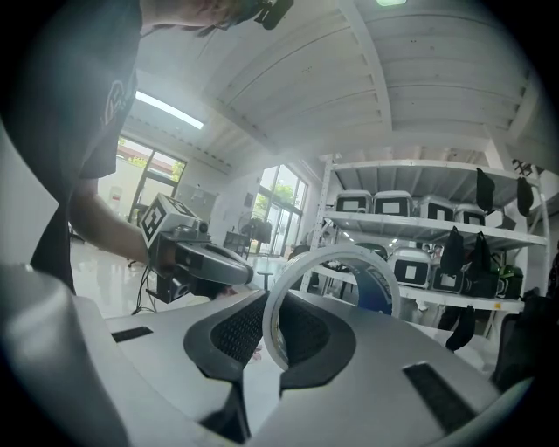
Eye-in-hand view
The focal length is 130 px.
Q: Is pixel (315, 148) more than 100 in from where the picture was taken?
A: No.
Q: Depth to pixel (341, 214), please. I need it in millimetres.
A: Around 921 mm.
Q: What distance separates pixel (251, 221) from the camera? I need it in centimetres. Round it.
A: Around 440 cm.
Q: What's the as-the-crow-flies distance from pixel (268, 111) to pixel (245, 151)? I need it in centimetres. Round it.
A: Around 128 cm.
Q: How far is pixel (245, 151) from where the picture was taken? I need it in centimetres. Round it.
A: Around 275 cm.
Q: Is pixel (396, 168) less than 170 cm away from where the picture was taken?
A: Yes.
